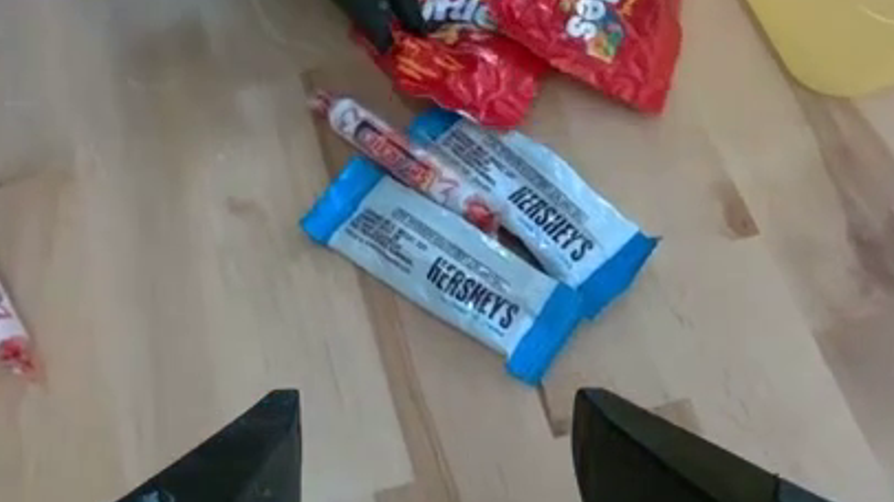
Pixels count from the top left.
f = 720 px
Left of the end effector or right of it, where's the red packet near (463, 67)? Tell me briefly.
The red packet near (463, 67) is positioned to the gripper's right.
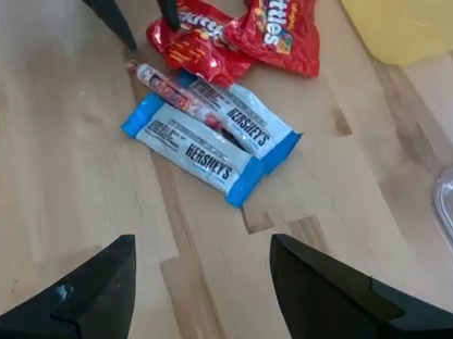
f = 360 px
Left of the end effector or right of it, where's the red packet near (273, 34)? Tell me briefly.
The red packet near (273, 34) is positioned to the gripper's right.
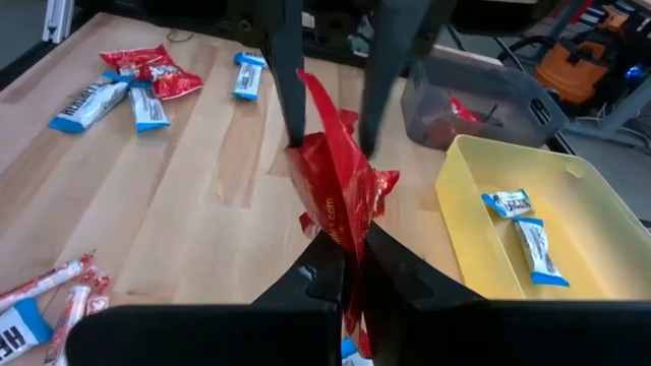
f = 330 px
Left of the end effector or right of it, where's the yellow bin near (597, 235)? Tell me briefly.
The yellow bin near (597, 235) is positioned to the gripper's right.
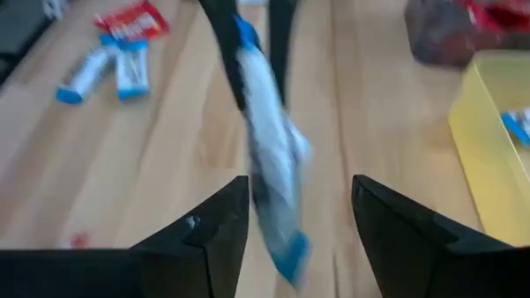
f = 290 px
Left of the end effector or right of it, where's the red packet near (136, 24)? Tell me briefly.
The red packet near (136, 24) is positioned to the gripper's left.
